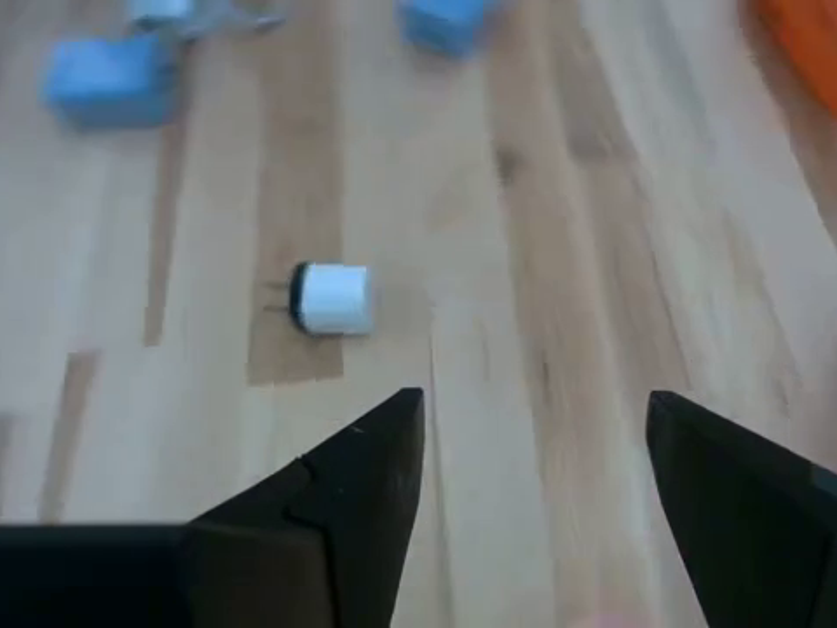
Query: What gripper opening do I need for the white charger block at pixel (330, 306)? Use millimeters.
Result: 34 millimeters
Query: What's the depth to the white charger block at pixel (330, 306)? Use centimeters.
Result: 25.9 centimeters
